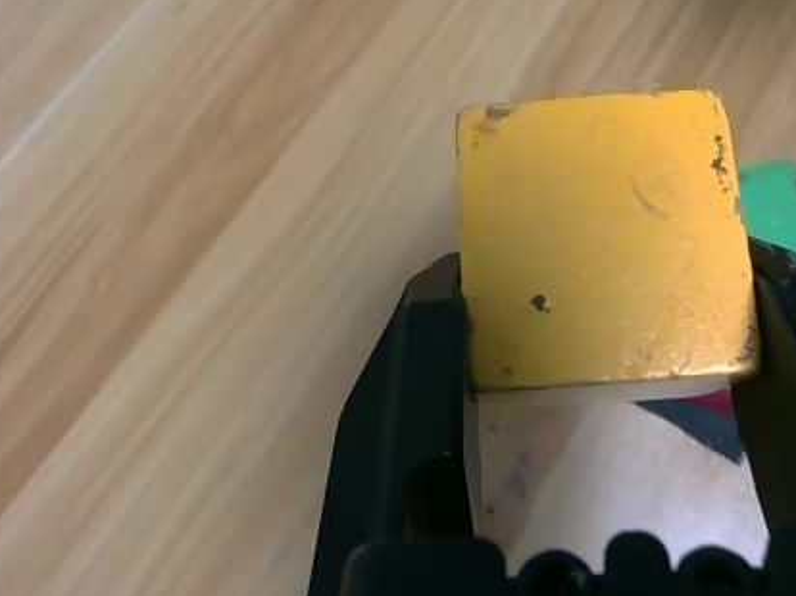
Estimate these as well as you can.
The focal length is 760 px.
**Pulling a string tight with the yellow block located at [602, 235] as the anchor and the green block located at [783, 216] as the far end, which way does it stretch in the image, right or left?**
Right.

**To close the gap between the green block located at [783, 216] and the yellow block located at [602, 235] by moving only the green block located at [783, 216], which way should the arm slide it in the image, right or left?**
Left.

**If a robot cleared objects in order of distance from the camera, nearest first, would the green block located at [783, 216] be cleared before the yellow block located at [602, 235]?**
No.

